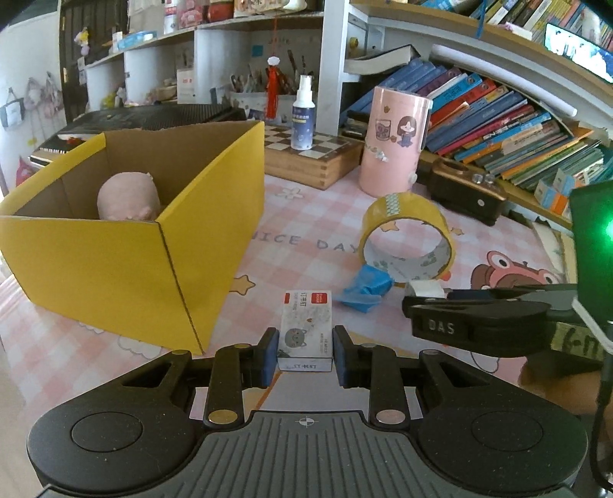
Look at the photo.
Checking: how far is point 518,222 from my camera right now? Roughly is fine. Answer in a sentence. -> Relative to the camera, point 518,222 sits at a depth of 17 inches.
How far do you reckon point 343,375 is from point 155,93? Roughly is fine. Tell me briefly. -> Straight-line distance, point 343,375 to point 155,93: 43 inches.
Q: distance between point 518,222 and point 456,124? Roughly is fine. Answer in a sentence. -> Measured in 3D, the distance from point 518,222 to point 456,124 is 9 inches.
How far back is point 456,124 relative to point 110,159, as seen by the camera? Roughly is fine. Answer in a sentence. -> The distance from the camera to point 456,124 exceeds that to point 110,159 by 6 inches.
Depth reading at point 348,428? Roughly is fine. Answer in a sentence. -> The camera is separated from point 348,428 by 2 inches.
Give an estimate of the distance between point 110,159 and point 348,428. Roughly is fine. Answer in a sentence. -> Taking depth into account, point 110,159 and point 348,428 are 17 inches apart.
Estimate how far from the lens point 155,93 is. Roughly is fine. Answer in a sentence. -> The estimated depth of point 155,93 from the camera is 31 inches.
